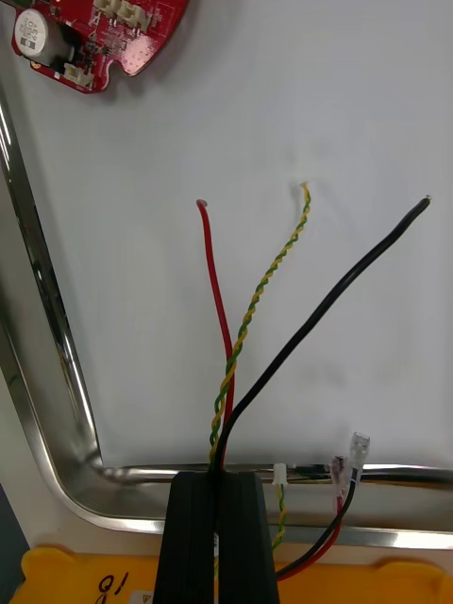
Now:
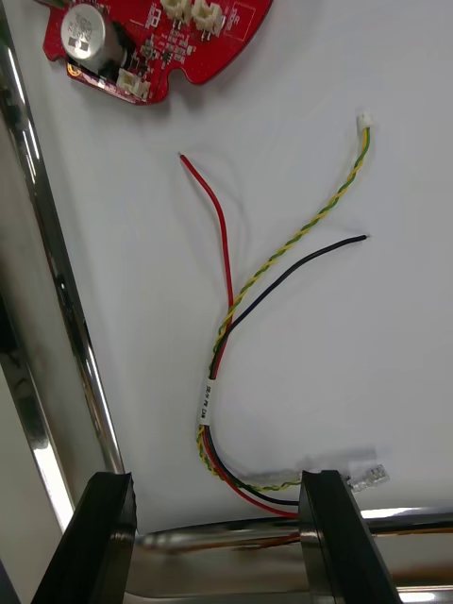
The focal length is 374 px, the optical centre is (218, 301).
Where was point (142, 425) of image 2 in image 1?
[106, 373]
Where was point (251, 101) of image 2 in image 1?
[185, 88]
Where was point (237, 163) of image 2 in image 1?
[175, 144]
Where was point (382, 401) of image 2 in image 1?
[311, 363]
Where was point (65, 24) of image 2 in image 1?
[17, 25]
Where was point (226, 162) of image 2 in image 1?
[166, 143]
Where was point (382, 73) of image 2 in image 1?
[299, 60]
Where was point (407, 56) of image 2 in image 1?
[321, 44]
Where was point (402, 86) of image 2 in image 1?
[317, 72]
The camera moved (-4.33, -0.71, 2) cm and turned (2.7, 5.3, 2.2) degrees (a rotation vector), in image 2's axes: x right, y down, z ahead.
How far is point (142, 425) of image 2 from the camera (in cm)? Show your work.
In image 1: (106, 373)
Lens distortion: small
With the camera's turn undone = (106, 373) rotated by (-2.7, -5.3, -2.2) degrees = (69, 399)
Shift in x = 69 − 142 = -73 px
Pixels from centre = 69 − 218 = -149 px
Depth = (focal length × move right − pixels from centre × move ahead) ÷ shift = (374 × (-4.33) − (-149) × 2) ÷ (-73) = (-1619.42 − (-298)) ÷ (-73) = -1321.42 ÷ (-73) = 18.1 cm
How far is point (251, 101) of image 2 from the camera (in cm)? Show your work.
In image 1: (185, 88)
Lens distortion: small
With the camera's turn undone = (185, 88) rotated by (-2.7, -5.3, -2.2) degrees = (143, 110)
Shift in x = 143 − 251 = -108 px
Pixels from centre = 143 − 218 = -75 px
Depth = (focal length × move right − pixels from centre × move ahead) ÷ shift = (374 × (-4.33) − (-75) × 2) ÷ (-108) = (-1619.42 − (-150)) ÷ (-108) = -1469.42 ÷ (-108) = 13.6 cm
